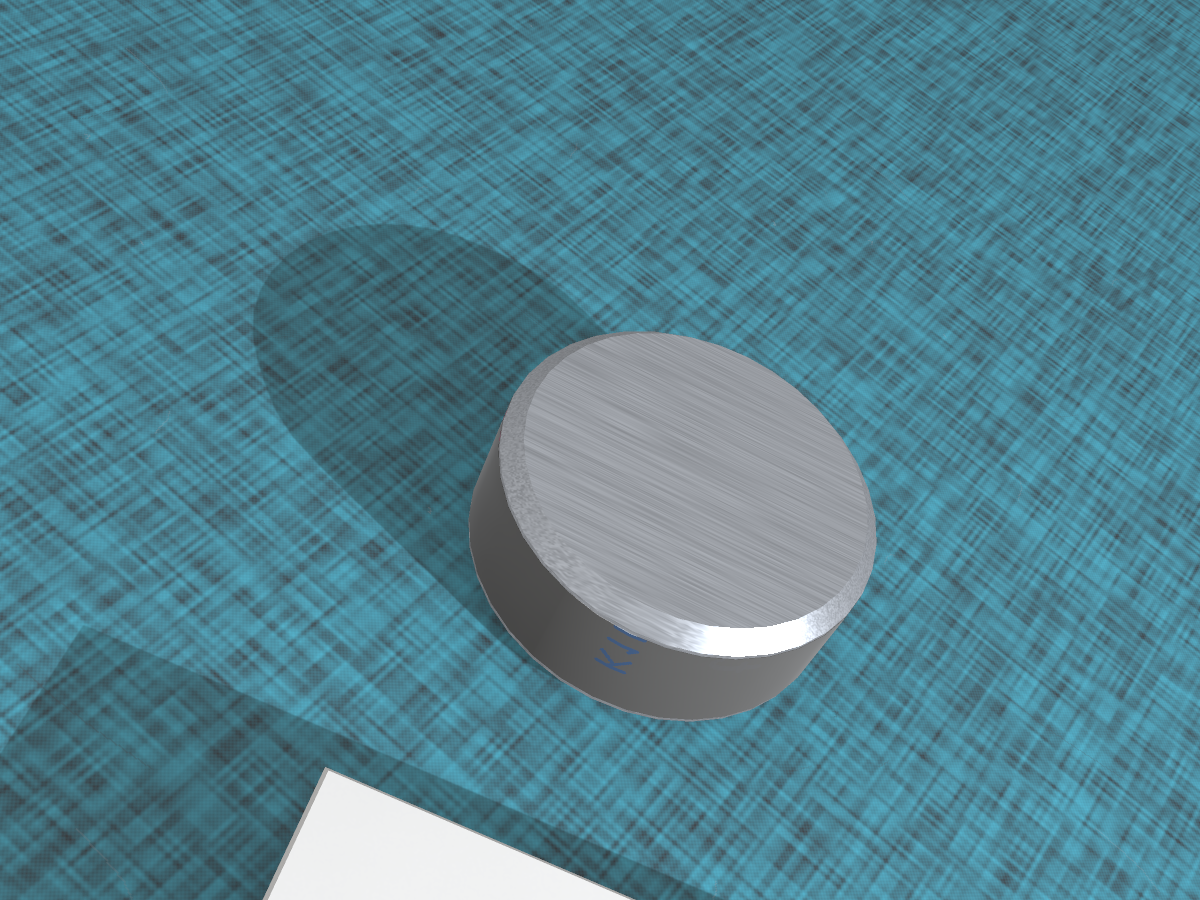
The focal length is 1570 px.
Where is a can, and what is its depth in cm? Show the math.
Location: (669, 525)
Edges: (489, 452), (854, 604)
Span in pixels = sqrt((854 - 489)^2 + (604 - 452)^2) = 395 px
Real span: about 8.2 cm
Depth = focal length * real span / span in pixels = 1570 * 8.2 / 395 = 32.6 cm
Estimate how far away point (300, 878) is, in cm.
25.8
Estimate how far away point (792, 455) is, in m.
0.343
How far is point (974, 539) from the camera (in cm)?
39.4
